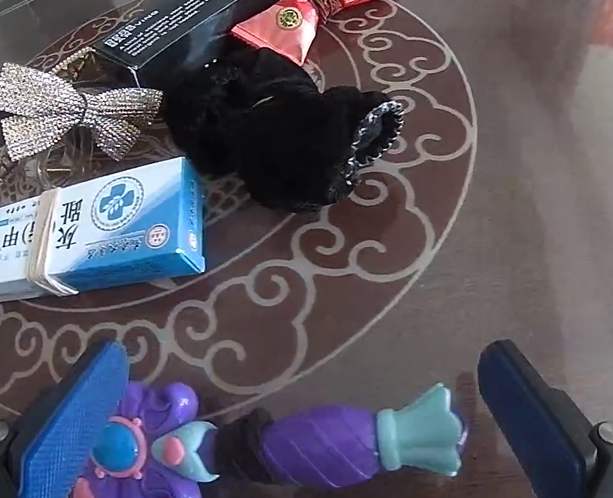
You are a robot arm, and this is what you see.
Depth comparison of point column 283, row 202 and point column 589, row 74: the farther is point column 589, row 74.
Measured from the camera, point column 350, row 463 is 4 in away.
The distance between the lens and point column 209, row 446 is 4 in.
